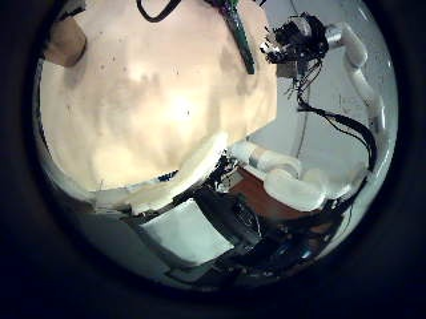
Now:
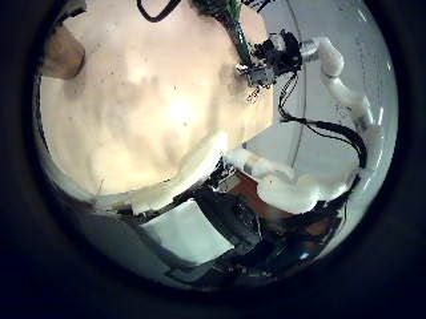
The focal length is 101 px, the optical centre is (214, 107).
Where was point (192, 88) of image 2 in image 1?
[193, 78]
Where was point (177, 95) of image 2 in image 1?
[178, 85]
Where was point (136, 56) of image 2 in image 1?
[135, 46]
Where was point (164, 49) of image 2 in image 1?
[164, 39]
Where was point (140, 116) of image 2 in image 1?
[139, 107]
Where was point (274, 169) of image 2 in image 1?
[281, 162]
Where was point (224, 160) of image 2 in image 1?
[227, 154]
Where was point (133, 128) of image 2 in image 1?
[132, 120]
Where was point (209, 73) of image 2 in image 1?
[211, 64]
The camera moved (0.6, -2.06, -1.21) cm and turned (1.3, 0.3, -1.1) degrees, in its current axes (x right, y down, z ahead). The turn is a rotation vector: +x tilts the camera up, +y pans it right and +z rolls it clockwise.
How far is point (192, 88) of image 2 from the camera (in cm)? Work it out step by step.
Same point in image 1: (193, 78)
Lens distortion: small
Without the rotation = (193, 78) rotated by (-1.3, -0.3, 1.1) degrees = (193, 80)
Parallax in y = 80 - 88 = -8 px, too small to triangulate
Estimated depth ≈ 30.1 cm
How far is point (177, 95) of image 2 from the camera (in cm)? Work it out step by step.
Same point in image 1: (178, 85)
Lens distortion: small
Without the rotation = (178, 85) rotated by (-1.3, -0.3, 1.1) degrees = (178, 87)
Parallax in y = 87 - 95 = -8 px, too small to triangulate
Estimated depth ≈ 27.8 cm
